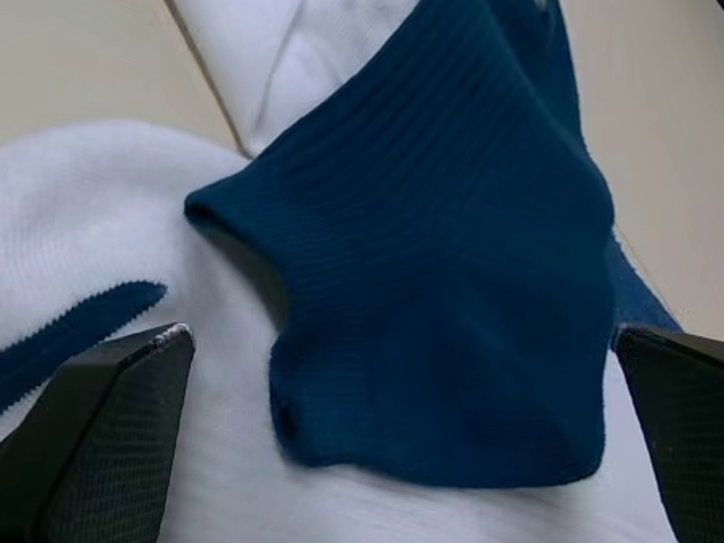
Input: Not the pixel distance, the real one: how far is the dark navy sock at 452,284 from the white sock at 52,313?
Output: A straight line from the dark navy sock at 452,284 to the white sock at 52,313 would be 2.9 inches long.
Input: Tell me which of the dark navy sock at 452,284 and the white sock at 52,313 is more distant from the lens.
Output: Looking at the dark navy sock at 452,284 and the white sock at 52,313, the one further back is the dark navy sock.
Input: Tell me how much more distant the spot at pixel 293,244 is than the spot at pixel 74,450.
Output: The spot at pixel 293,244 is farther from the camera than the spot at pixel 74,450 by 2.2 inches.
Input: Tell me how far into the scene the spot at pixel 143,80 sits, measured from the camera.
Output: The spot at pixel 143,80 lies at roughly 5.7 inches from the camera.
Input: So how far is the spot at pixel 218,69 from the spot at pixel 143,80?
Output: The straight-line distance between the spot at pixel 218,69 and the spot at pixel 143,80 is 0.7 inches.
